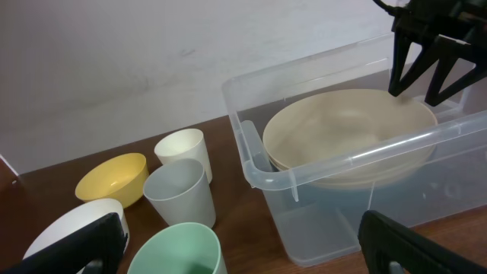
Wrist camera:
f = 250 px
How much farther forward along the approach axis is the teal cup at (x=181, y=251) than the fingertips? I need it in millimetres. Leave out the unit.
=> 91
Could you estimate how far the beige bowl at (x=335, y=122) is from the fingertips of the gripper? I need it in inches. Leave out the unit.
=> 13.4
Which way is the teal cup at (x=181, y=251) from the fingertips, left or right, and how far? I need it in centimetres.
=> 5.9 to the left
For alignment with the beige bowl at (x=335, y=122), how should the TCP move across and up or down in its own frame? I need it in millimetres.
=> 146 to the right, then 81 down
